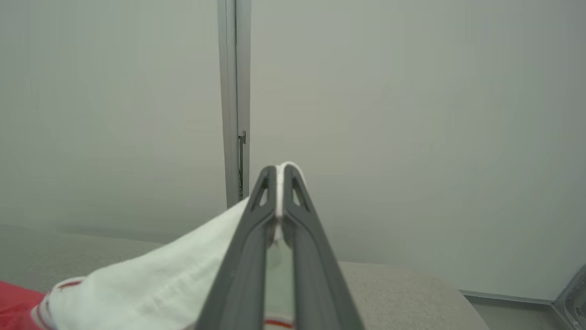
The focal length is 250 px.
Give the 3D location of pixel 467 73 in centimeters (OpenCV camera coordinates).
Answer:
(36.8, -19.3, 52.7)

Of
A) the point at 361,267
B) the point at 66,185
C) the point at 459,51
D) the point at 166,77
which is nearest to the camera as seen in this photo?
the point at 361,267

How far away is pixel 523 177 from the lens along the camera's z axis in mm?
616

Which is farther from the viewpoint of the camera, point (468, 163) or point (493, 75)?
point (468, 163)

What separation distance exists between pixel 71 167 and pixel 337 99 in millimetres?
770

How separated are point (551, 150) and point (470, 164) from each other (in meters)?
0.188

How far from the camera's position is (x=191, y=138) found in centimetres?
62.6

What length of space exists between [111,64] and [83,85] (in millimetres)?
104

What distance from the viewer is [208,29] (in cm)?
51.5

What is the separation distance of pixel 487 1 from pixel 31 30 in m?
0.995

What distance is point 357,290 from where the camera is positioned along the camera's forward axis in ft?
1.328

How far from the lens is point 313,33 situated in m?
0.510

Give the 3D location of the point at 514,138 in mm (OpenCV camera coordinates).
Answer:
(513, -61, 579)

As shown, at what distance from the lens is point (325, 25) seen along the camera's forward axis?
1.649 ft

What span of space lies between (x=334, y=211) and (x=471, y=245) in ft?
1.331

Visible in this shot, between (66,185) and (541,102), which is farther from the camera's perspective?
(66,185)

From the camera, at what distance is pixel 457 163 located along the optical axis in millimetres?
612

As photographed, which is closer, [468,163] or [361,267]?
[361,267]

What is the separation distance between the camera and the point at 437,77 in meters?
0.533

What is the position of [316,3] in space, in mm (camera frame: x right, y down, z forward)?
(46, -321, 486)

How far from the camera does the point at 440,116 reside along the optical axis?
0.568 meters

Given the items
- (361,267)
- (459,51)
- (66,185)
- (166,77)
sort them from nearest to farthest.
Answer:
(361,267) → (459,51) → (166,77) → (66,185)

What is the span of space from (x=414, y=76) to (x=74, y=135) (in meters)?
0.868
